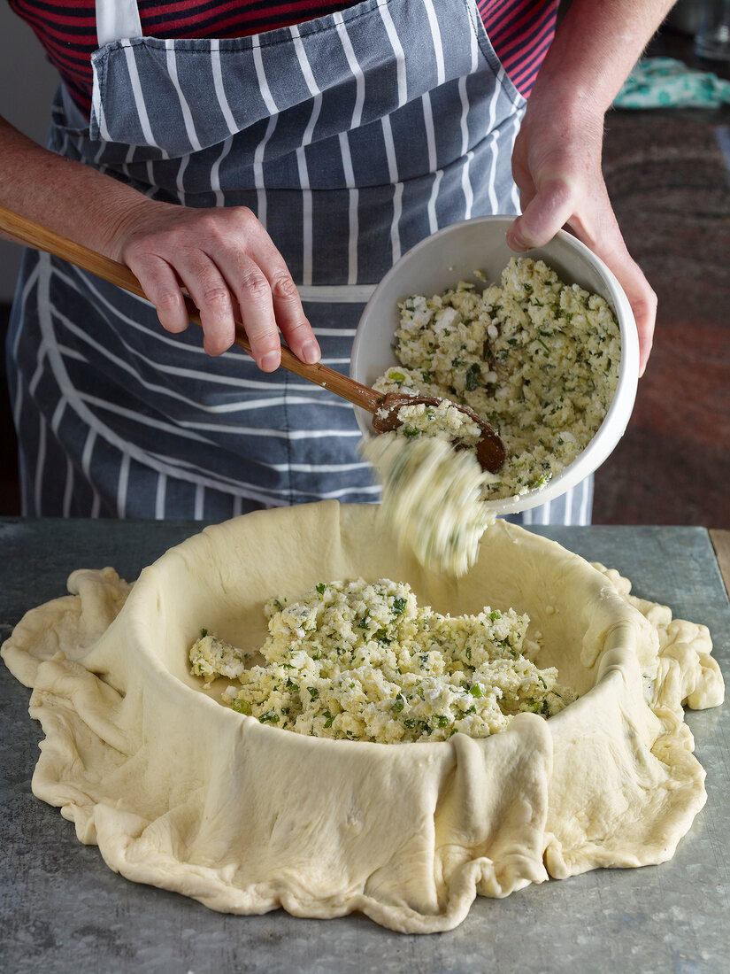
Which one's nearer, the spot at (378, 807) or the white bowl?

The spot at (378, 807).

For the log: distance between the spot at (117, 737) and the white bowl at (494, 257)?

374 mm.

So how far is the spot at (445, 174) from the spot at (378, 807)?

478 mm.

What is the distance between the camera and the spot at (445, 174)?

1136 mm.

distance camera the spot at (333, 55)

1030 mm.

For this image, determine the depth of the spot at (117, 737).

945 mm.

